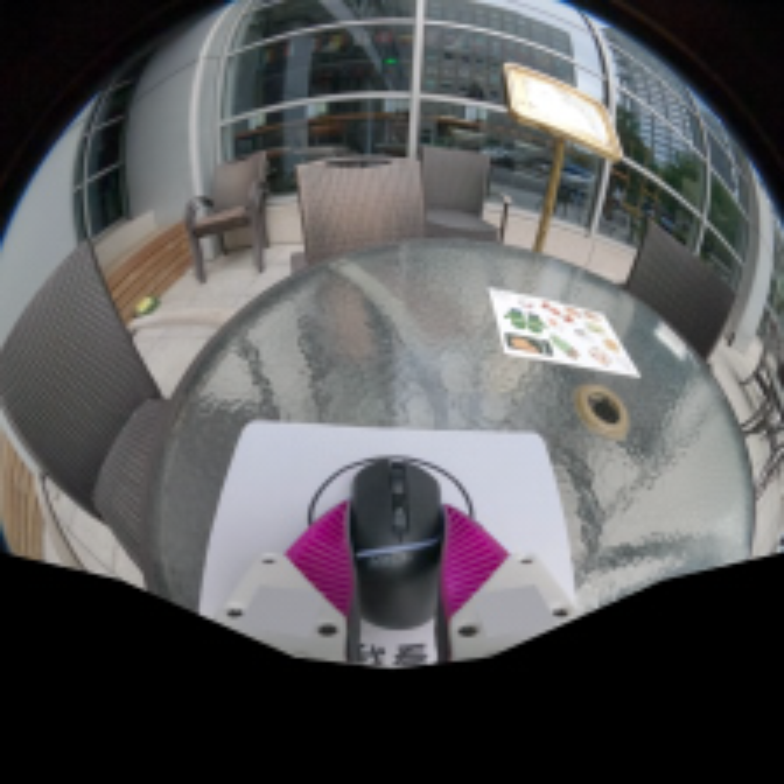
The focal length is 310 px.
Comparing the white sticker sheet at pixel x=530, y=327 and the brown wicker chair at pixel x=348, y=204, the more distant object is the brown wicker chair.
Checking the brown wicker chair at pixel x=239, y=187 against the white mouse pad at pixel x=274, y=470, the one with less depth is the white mouse pad.
